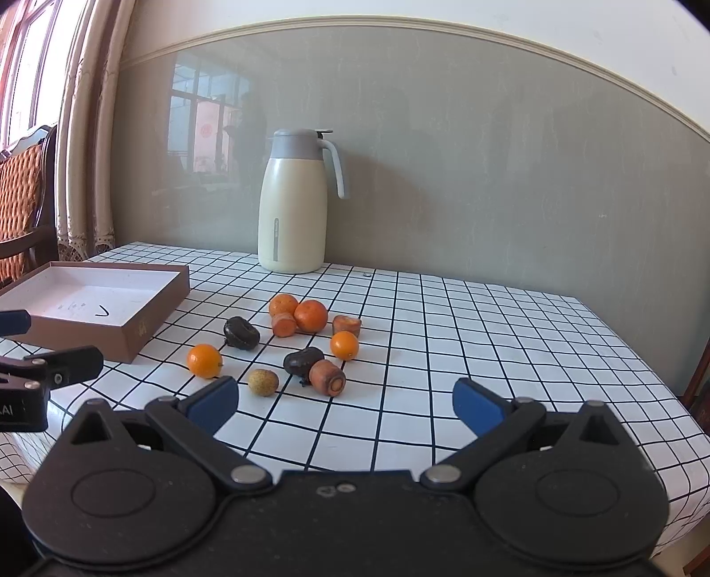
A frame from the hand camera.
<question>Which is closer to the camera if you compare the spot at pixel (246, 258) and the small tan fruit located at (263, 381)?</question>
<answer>The small tan fruit located at (263, 381)</answer>
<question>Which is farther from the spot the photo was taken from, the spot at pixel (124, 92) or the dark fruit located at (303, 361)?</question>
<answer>The spot at pixel (124, 92)</answer>
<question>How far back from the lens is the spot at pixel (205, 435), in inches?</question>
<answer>About 2.7 in</answer>
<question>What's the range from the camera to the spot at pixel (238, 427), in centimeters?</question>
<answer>About 25.3 cm</answer>
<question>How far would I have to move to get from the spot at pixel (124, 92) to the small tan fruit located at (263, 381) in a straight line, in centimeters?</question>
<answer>About 97.2 cm</answer>
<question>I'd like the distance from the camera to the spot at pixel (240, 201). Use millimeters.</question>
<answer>About 723 mm</answer>
